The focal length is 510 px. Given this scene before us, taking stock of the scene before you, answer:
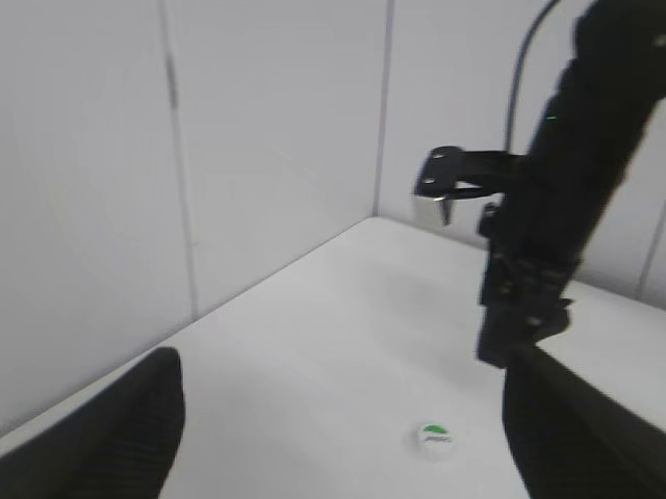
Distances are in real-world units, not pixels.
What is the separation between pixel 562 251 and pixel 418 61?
0.46 m

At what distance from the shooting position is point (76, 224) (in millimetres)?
424

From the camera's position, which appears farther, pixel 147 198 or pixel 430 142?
pixel 430 142

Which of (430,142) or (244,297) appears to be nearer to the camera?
(244,297)

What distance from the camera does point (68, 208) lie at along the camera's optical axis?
41.4cm

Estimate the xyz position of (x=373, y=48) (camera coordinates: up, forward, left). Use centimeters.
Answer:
(25.5, 71.2, -5.6)

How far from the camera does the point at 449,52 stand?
2.307 ft

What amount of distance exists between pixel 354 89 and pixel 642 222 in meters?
0.41

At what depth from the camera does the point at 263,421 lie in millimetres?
447

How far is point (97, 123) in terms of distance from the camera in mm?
414

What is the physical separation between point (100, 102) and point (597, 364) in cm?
53.9

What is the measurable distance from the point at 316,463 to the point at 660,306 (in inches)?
20.07

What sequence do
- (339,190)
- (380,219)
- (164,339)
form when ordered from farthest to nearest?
(380,219), (339,190), (164,339)

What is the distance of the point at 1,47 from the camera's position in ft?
1.13

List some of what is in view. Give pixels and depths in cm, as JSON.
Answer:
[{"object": "cap", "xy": [434, 438], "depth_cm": 44.0}, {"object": "pale wall", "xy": [261, 136], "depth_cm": 57.6}]

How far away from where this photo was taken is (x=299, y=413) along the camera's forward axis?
0.46m

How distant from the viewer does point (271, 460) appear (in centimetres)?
41.3

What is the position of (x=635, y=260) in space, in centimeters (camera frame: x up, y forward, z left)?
(-3.6, 66.6, -39.0)
